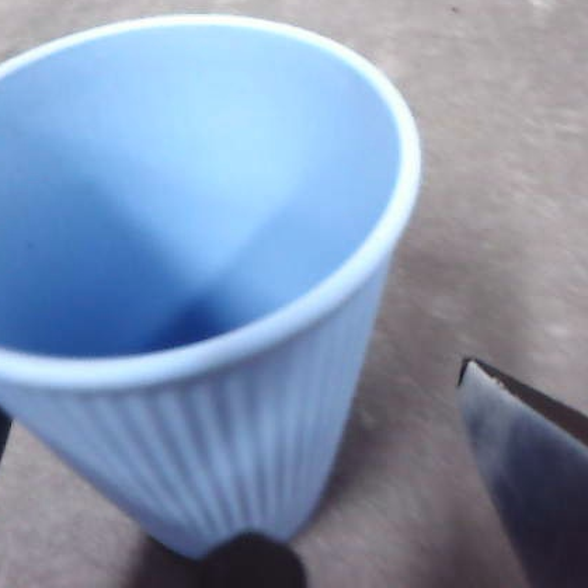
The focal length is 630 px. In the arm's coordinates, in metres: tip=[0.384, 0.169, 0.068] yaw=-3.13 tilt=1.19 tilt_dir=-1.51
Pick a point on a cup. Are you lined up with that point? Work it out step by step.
Cup: at (162, 322)
Going straight down, the gripper lands at: (260, 489)
Error right in the image ≈ -0.023 m
Error up in the image ≈ 0.030 m
Image right, in the arm's axes = (cos(yaw), sin(yaw)) = (cos(-3.13), sin(-3.13)) = (-1.000, -0.012)
Image up, in the arm's axes = (-sin(yaw), cos(yaw)) = (0.012, -1.000)
Move = error right * image right + error up * image up = -0.023 * (-1.000, -0.012) + 0.030 * (0.012, -1.000) = (0.023, -0.030) m
Goal = tip + move = (0.384, 0.169) + (0.023, -0.030) = (0.407, 0.139) m
Length of the move = sqrt(0.023^2 + (-0.030)^2) = 0.038 m
Lined up (within 0.02 m)? 0.038 >= 0.02, so no
